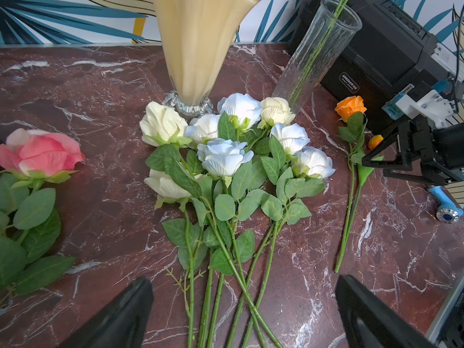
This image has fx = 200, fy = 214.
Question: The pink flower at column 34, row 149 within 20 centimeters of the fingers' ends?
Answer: No

